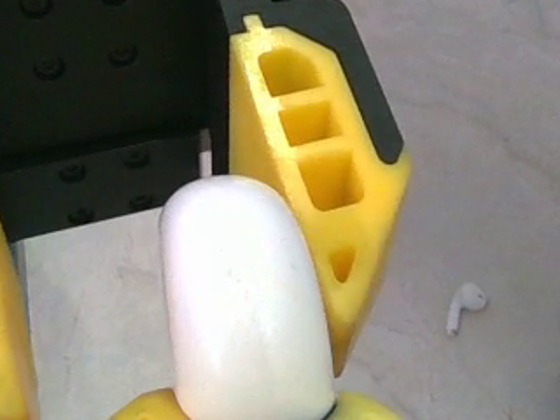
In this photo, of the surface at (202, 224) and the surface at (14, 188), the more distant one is the surface at (14, 188).
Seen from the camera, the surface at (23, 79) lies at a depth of 144 mm.
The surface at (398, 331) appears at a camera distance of 405 mm.
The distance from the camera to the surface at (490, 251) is 426 mm.
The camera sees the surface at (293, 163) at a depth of 116 mm.
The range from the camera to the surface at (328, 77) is 127 mm.
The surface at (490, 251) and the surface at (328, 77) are 325 mm apart.
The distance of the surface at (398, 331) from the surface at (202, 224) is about 336 mm.
